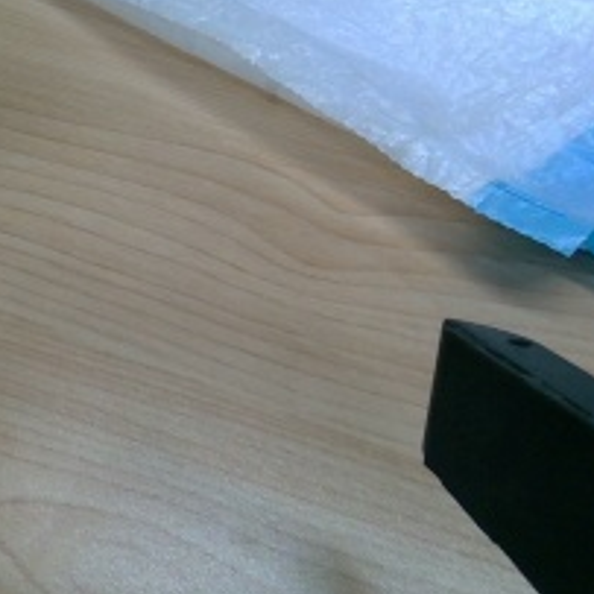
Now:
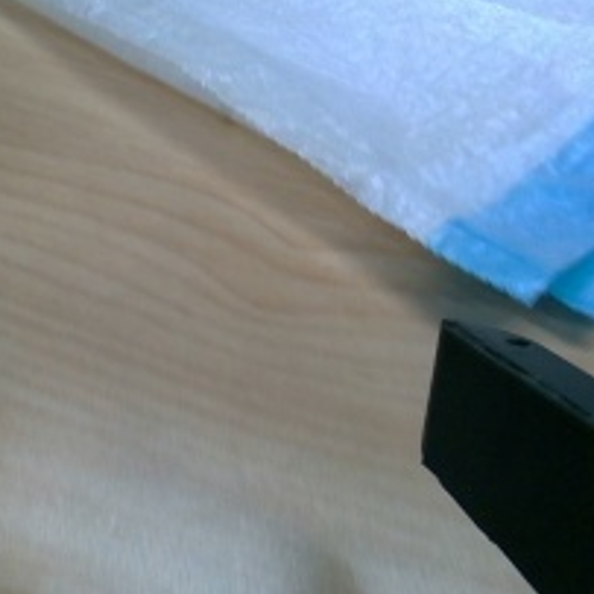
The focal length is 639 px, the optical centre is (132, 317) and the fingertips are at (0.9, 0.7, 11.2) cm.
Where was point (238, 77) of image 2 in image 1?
[286, 55]
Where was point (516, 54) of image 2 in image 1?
[555, 34]
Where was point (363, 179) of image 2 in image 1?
[407, 147]
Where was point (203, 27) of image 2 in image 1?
[251, 11]
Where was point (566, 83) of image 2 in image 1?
out of view
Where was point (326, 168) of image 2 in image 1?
[371, 136]
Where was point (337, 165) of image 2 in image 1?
[382, 134]
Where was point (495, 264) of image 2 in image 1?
[536, 222]
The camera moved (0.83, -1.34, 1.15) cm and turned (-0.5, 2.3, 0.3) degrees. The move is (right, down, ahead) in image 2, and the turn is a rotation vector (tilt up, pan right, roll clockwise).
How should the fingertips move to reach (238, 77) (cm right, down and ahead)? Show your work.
Match in image 1: (286, 55)
Lens distortion: small
Without the rotation = (286, 55) rotated by (0.5, -2.3, -0.3) degrees = (258, 50)
Disparity in y = 50 - 77 = -27 px
Pixels from centre = 50 - 317 = -267 px
Depth = (focal length · move down - pixels from centre · move ahead) / disparity = (639 · (-1.34) - (-267) · 1.15) / (-27) = (-856.26 - (-307.05)) / (-27) = -549.21 / (-27) = 20.3 cm
Right of the camera = (x - centre x) · depth / focal length = (238 - 132) · 20.3 / 639 = 3.4 cm
Down from the camera = (y - centre y) · depth / focal length = (77 - 317) · 20.3 / 639 = -7.6 cm
Offset = (right, down, depth) - fingertips = (3.4, -7.6, 20.3) - (0.9, 0.7, 11.2) = (2.5, -8.3, 9.1) cm
Between the fingers? no
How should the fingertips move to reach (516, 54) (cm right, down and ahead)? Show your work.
Match in image 1: (555, 34)
Lens distortion: small
Without the rotation = (555, 34) rotated by (0.5, -2.3, -0.3) degrees = (519, 32)
Disparity in y = 32 - 54 = -22 px
Pixels from centre = 32 - 317 = -285 px
Depth = (focal length · move down - pixels from centre · move ahead) / disparity = (639 · (-1.34) - (-285) · 1.15) / (-22) = (-856.26 - (-327.75)) / (-22) = -528.51 / (-22) = 24.0 cm
Right of the camera ≈ 14.6 cm
Down from the camera ≈ -10.0 cm
Offset = (right, down, depth) - fingertips = (14.6, -10.0, 24.0) - (0.9, 0.7, 11.2) = (13.7, -10.7, 12.8) cm
Between the fingers? no
